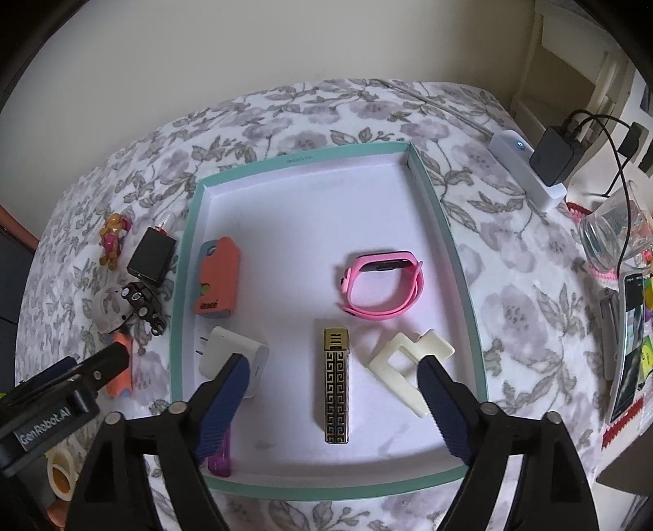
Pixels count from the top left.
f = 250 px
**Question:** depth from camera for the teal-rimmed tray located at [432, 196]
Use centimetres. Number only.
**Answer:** 19.5

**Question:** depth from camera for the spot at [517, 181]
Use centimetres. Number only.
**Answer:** 22.4

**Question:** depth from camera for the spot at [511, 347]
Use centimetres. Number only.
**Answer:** 16.8

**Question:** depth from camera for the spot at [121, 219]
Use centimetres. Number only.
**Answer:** 24.7

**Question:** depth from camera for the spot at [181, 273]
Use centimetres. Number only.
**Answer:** 19.7

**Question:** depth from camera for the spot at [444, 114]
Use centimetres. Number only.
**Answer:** 27.4

